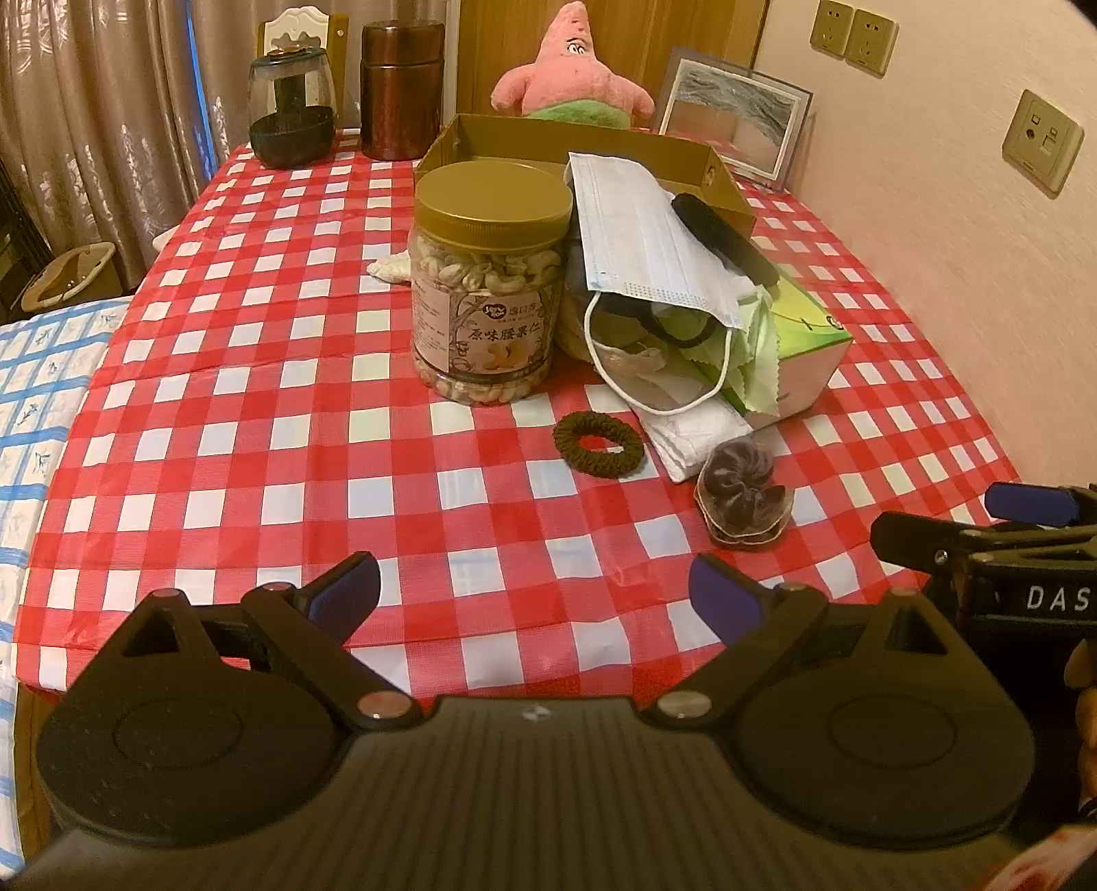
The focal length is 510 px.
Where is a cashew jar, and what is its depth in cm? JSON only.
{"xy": [489, 227], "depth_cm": 24.7}
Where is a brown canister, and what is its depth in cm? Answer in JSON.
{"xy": [402, 53], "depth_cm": 48.3}
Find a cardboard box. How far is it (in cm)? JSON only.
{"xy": [683, 165], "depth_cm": 58.7}
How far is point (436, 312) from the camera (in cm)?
29.5
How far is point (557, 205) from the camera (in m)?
0.266
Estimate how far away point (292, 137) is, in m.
0.526
